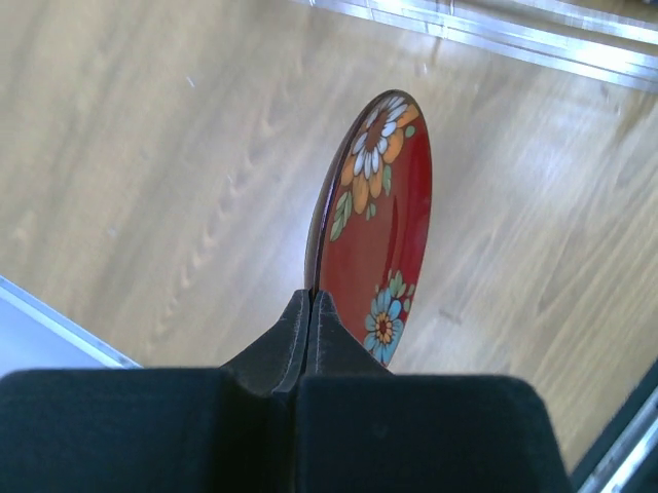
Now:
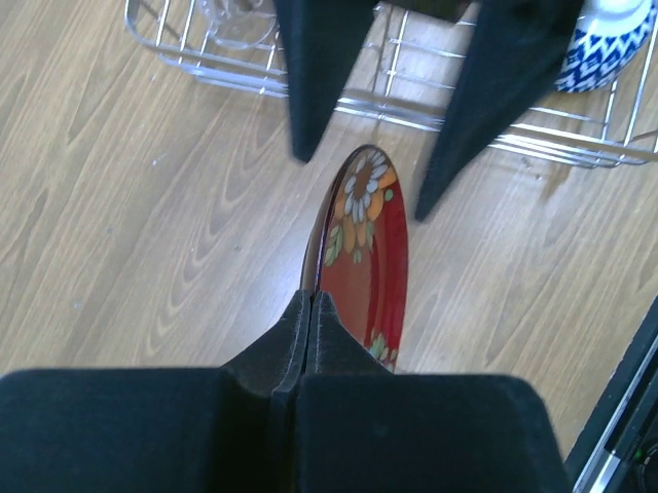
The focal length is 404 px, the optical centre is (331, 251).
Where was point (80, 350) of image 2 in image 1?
[117, 280]
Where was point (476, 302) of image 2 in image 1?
[532, 246]
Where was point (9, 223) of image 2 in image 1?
[43, 144]
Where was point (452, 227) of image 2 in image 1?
[513, 163]
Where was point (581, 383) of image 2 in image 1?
[640, 338]
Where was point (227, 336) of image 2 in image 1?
[265, 270]
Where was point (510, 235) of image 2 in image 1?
[577, 174]
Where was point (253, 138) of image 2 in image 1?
[298, 56]
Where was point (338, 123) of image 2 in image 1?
[391, 43]
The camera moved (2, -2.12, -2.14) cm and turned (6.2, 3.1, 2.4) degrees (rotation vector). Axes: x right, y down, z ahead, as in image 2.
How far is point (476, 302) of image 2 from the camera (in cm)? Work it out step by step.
In image 1: (532, 246)
Lens distortion: small
Corrected for the turn = (532, 246) rotated by (-6.2, -3.1, -2.4) degrees = (507, 282)
Shift in x = 507 − 476 = 31 px
Pixels from centre = 507 − 331 = 176 px
Depth = (focal length × move right − pixels from centre × move ahead) ÷ shift = (404 × 2 − 176 × (-2.14)) ÷ 31 = (808 − (-376.64)) ÷ 31 = 1184.64 ÷ 31 = 38.2 cm
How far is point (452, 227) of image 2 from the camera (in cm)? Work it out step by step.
In image 1: (513, 163)
Lens distortion: small
Corrected for the turn = (513, 163) rotated by (-6.2, -3.1, -2.4) degrees = (482, 203)
Shift in x = 482 − 452 = 30 px
Pixels from centre = 482 − 331 = 151 px
Depth = (focal length × move right − pixels from centre × move ahead) ÷ shift = (404 × 2 − 151 × (-2.14)) ÷ 30 = (808 − (-323.14)) ÷ 30 = 1131.14 ÷ 30 = 37.7 cm
